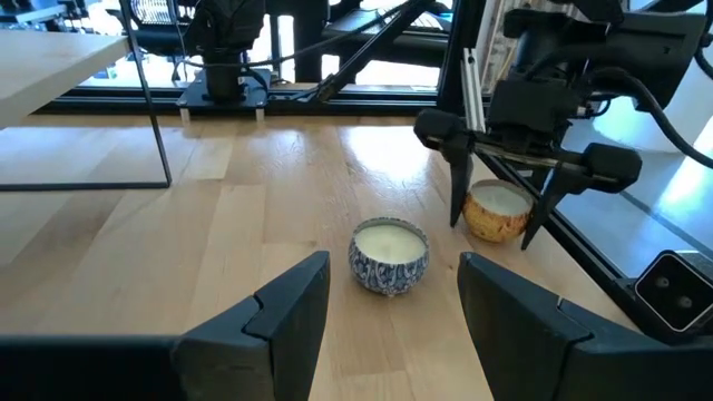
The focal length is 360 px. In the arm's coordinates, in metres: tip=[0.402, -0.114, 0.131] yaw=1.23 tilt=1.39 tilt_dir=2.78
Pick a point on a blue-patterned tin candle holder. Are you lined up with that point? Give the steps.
Blue-patterned tin candle holder: pixel (390, 243)
Going straight down, the gripper lands: below the image
Offset right in the image ~ 0.022 m
Offset up in the image ~ 0.144 m
Image right, in the arm's axes = (cos(yaw), sin(yaw)) = (cos(1.23), sin(1.23)) = (0.334, 0.942)
Image up, in the arm's axes = (-sin(yaw), cos(yaw)) = (-0.942, 0.334)
Move = offset right * image right + offset up * image up = 0.022 * (0.334, 0.942) + 0.144 * (-0.942, 0.334) = (-0.128, 0.069) m
Target = tip + move = (0.402, -0.114) + (-0.128, 0.069) = (0.274, -0.045) m
Distance to move = sqrt((-0.128)**2 + 0.069**2) = 0.145 m
Lined up (within 0.02 m)? 0.145 >= 0.02, so no
